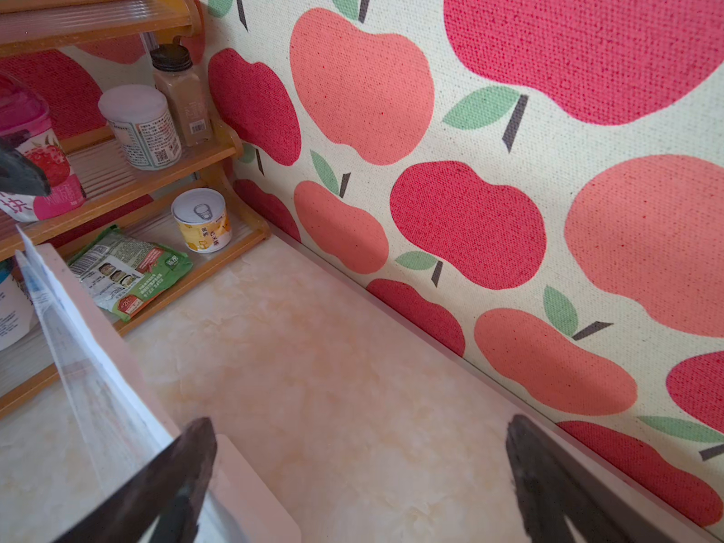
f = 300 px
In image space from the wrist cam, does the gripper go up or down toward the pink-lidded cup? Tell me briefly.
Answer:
Up from the camera's view.
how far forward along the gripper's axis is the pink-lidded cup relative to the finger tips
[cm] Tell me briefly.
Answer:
22.3 cm.
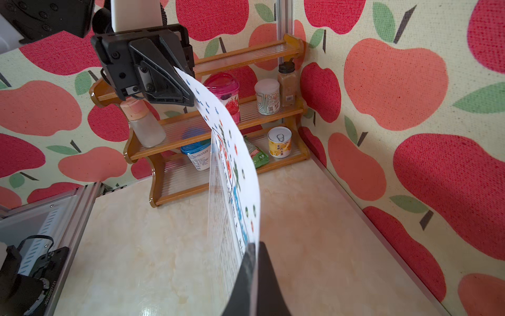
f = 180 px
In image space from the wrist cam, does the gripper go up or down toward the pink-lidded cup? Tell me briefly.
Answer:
Up from the camera's view.
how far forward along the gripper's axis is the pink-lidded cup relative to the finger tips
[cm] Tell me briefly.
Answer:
38.8 cm.
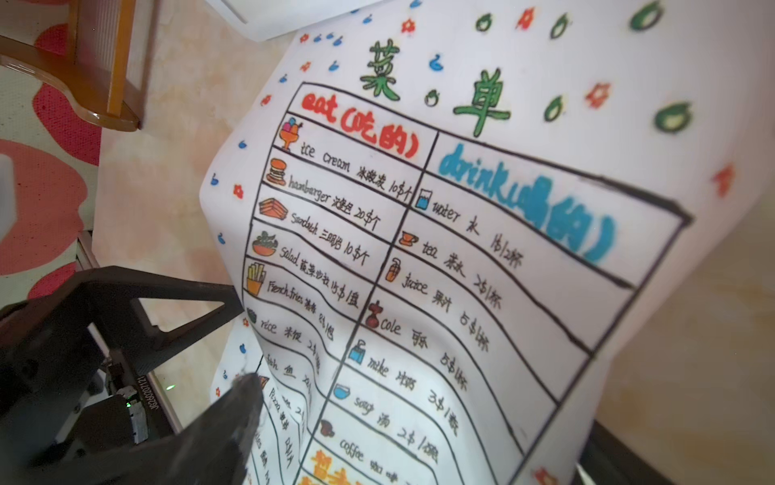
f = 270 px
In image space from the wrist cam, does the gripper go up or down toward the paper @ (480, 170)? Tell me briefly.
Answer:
Up from the camera's view.
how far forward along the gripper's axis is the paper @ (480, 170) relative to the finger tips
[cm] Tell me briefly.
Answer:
3.7 cm.
